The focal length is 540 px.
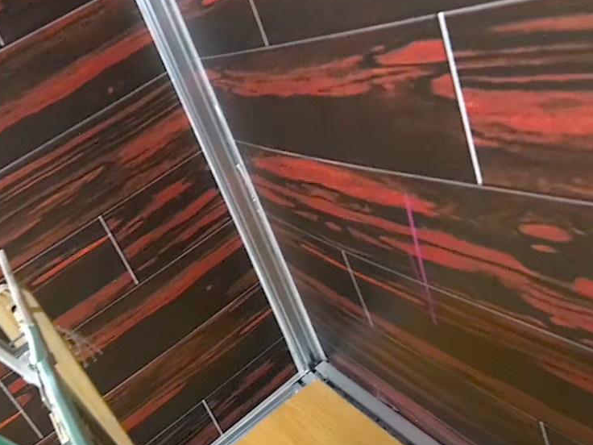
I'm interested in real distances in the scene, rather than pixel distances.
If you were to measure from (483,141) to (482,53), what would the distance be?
5.6cm

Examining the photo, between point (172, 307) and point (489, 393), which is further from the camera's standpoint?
point (172, 307)

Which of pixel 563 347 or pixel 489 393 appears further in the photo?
pixel 489 393

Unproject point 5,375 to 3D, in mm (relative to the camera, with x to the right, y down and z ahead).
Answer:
(-413, 202, 698)

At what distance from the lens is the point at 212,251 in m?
0.843

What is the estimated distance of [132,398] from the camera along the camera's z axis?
81.1 centimetres

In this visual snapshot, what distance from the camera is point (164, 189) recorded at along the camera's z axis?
2.573 feet

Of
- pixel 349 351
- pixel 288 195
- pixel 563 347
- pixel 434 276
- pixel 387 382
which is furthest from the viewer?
pixel 349 351

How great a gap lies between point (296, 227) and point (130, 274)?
0.257m

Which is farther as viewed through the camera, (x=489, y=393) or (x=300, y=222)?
(x=300, y=222)

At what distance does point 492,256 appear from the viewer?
43.6 centimetres

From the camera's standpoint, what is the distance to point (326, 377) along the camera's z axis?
905 mm

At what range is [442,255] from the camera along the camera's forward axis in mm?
488

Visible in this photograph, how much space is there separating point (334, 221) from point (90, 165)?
1.138ft

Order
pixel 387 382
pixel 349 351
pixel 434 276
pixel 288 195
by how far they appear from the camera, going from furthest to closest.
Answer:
1. pixel 349 351
2. pixel 387 382
3. pixel 288 195
4. pixel 434 276

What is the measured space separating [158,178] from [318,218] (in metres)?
0.262

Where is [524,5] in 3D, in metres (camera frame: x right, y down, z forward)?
(0.115, -0.103, 0.315)

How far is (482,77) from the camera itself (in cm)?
36.1

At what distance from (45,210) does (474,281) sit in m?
0.538

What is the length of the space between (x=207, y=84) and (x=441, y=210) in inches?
16.23

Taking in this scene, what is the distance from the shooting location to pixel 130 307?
0.784m

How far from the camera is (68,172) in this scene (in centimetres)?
70.5

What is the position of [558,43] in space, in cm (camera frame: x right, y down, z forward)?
(13.1, -8.3, 31.0)
